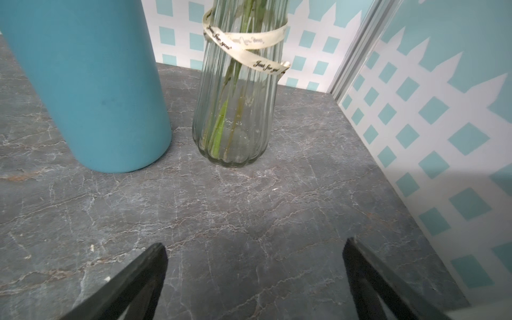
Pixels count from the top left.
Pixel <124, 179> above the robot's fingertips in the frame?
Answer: yes
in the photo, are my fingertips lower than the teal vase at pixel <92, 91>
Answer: yes
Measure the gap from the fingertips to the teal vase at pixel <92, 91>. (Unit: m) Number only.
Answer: 0.168
